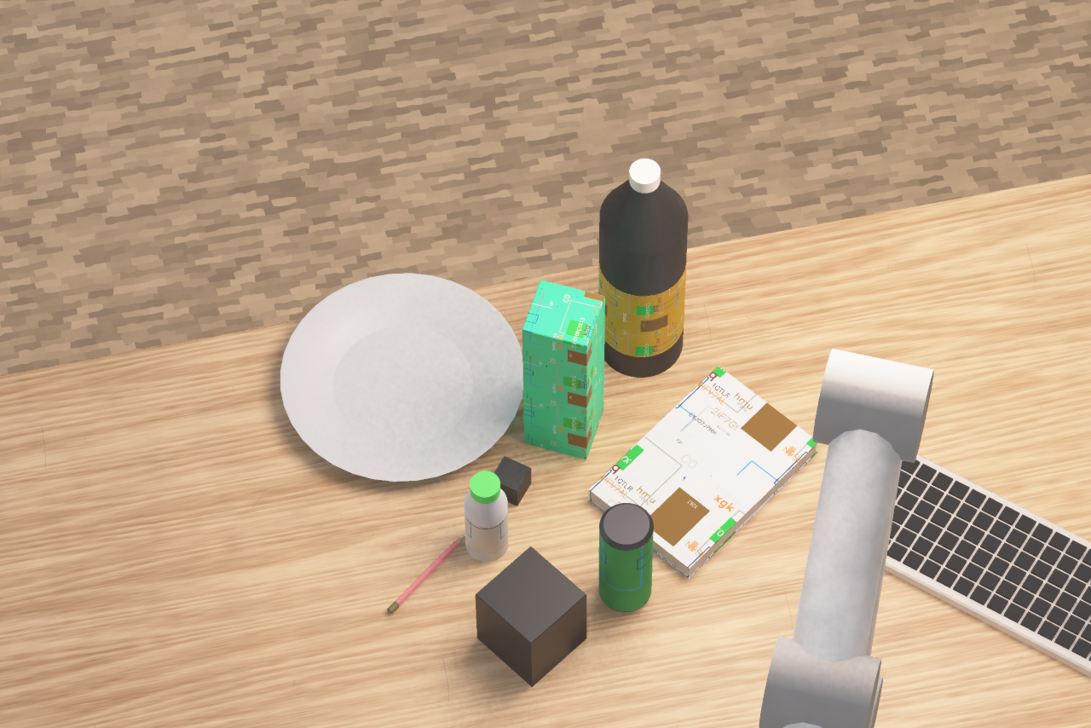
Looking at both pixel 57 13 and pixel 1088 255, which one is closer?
pixel 1088 255

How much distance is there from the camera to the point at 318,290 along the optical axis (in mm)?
5078

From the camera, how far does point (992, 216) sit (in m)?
4.326

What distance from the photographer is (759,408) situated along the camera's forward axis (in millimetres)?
4178

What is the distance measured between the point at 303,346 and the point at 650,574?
1.502 feet

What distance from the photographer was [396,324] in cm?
425.4

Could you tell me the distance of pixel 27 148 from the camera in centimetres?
519.4

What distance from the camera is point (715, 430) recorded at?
4.165 m

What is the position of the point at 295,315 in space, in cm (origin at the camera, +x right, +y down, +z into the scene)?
(-30.9, -6.0, 505.9)

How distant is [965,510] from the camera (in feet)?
13.510

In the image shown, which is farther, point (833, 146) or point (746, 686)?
point (833, 146)

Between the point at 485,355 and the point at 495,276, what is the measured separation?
86.7 cm

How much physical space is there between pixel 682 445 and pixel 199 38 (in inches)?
53.81

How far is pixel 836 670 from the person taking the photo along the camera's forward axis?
11.510ft

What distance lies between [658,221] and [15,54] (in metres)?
1.512

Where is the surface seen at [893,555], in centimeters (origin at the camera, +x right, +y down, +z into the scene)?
(34.8, 19.1, 409.1)

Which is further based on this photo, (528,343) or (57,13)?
(57,13)

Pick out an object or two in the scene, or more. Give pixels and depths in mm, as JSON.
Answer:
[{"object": "can", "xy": [626, 557], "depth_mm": 3978}, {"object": "plate", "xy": [402, 377], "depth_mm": 4220}]
